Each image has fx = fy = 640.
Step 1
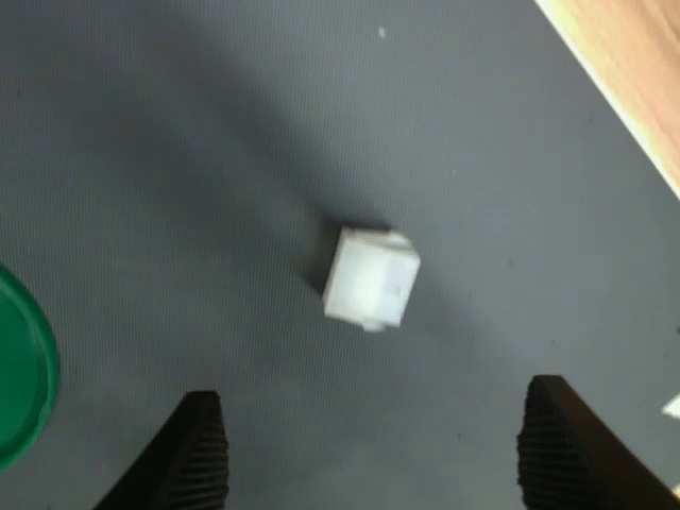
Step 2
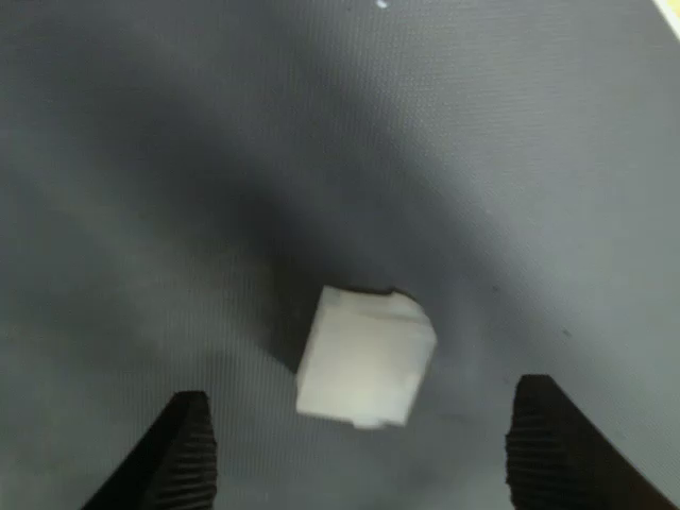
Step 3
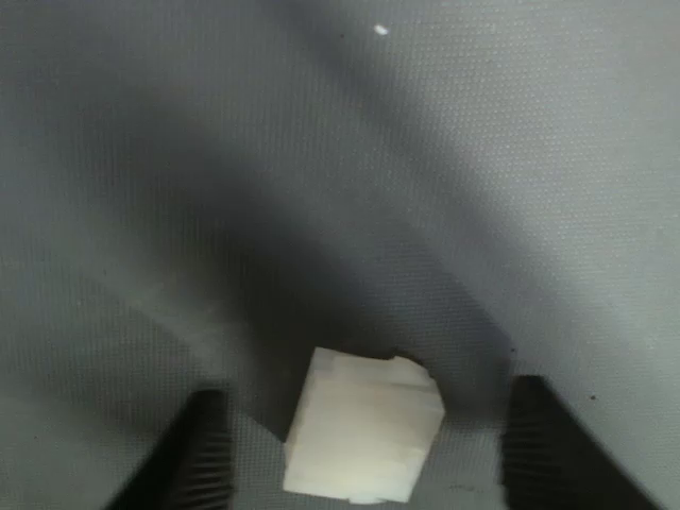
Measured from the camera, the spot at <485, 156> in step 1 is 7.5 inches away.
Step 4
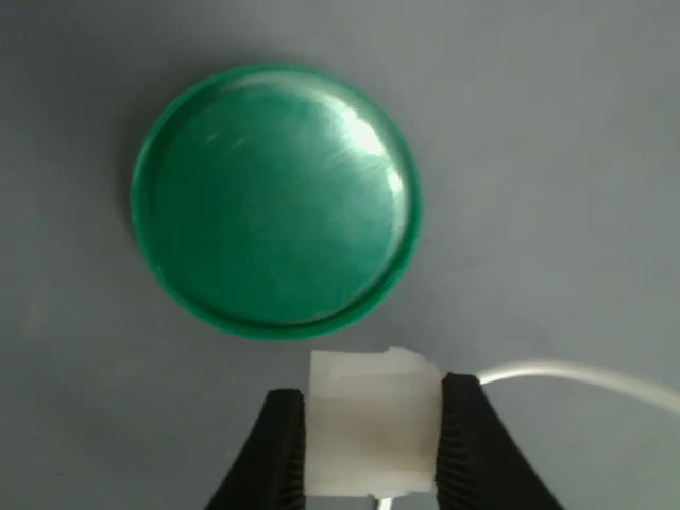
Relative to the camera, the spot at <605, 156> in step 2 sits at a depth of 4.7 inches.
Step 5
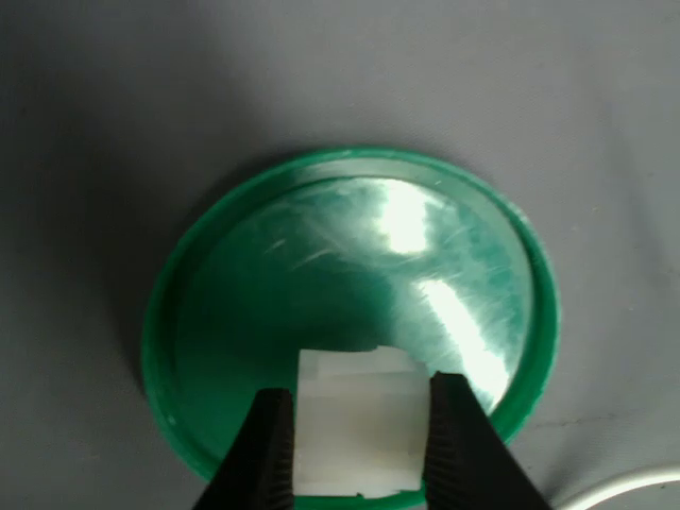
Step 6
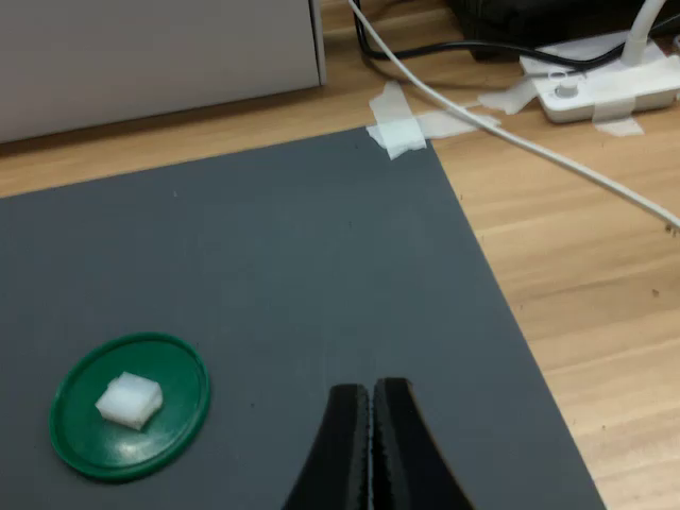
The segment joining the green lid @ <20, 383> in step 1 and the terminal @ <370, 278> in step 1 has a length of 4.4 inches.
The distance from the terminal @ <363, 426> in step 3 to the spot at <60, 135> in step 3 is 2.7 inches.
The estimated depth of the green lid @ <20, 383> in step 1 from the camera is 7.9 inches.
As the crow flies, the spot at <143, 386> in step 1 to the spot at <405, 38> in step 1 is 5.2 inches.
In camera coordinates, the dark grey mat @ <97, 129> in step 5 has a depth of 4.6 inches.
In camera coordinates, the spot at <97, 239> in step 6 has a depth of 17.3 inches.
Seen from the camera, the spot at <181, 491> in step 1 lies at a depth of 5.3 inches.
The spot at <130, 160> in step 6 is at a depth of 19.4 inches.
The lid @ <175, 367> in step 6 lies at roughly 14.2 inches from the camera.
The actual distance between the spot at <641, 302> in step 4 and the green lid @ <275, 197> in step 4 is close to 4.9 inches.
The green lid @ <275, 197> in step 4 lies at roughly 7.5 inches from the camera.
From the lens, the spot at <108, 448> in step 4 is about 8.8 inches away.
